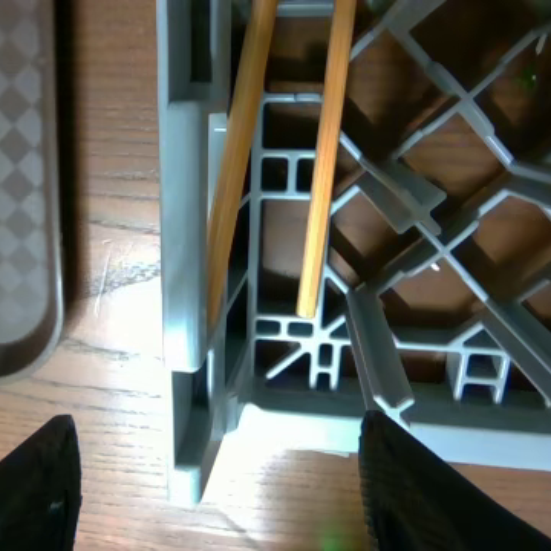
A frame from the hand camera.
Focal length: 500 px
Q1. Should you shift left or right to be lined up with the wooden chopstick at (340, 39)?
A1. Right

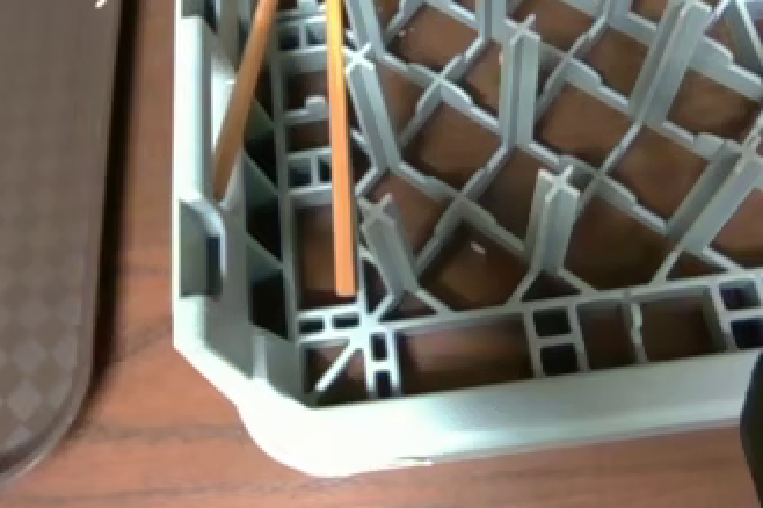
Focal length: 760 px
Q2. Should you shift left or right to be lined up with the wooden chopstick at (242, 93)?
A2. Left

